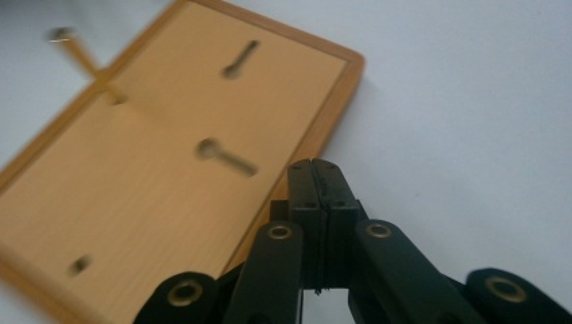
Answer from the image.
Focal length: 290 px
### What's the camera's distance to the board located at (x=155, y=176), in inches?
5.3 in

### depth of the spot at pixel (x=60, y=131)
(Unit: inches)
5.7 in

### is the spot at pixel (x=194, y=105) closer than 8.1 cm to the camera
No

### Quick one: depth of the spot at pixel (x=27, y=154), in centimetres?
14.1 cm

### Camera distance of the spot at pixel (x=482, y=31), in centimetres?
18.6 cm

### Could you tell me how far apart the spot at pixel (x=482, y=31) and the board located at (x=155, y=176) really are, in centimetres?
21.2 cm

